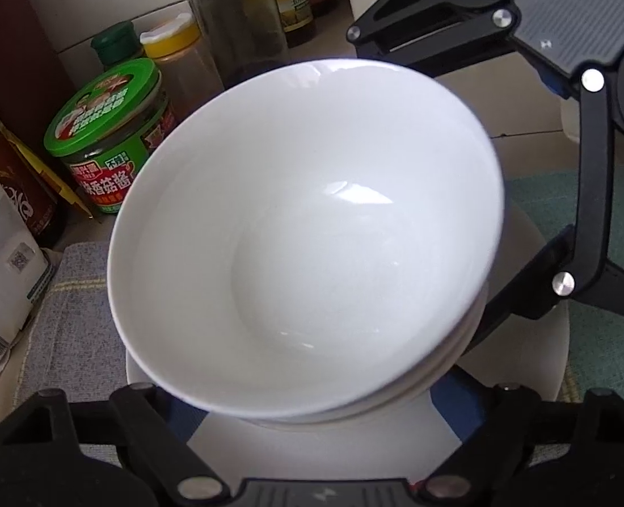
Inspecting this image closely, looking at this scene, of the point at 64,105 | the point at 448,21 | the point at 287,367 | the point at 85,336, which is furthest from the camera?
the point at 64,105

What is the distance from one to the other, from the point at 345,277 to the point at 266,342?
33 mm

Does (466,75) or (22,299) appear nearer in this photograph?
(22,299)

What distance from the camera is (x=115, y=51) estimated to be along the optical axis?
30.0 centimetres

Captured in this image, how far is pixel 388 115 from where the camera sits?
12.6 centimetres

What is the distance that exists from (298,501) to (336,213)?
4.15 inches

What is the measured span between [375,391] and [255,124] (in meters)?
0.101

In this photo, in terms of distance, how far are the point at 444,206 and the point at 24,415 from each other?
12.4cm

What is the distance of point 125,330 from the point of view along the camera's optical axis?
100 mm

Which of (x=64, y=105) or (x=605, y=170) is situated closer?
(x=605, y=170)

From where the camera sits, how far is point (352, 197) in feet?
0.478

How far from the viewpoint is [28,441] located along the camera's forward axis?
73 mm

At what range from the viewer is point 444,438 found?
146 millimetres

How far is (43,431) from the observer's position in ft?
0.258

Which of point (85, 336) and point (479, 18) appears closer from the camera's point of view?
point (479, 18)

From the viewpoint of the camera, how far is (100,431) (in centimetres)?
8.8

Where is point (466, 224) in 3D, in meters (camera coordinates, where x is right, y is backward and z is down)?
(0.040, -0.106, -0.008)

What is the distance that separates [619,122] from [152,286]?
0.147 m

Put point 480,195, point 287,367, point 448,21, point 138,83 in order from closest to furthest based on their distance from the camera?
point 480,195
point 287,367
point 448,21
point 138,83

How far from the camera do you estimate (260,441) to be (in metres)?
0.159

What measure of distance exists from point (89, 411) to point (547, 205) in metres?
0.246

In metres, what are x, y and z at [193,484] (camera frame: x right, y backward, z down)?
(-0.020, -0.061, 0.038)

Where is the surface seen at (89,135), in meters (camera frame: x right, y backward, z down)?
(-0.145, -0.243, -0.077)
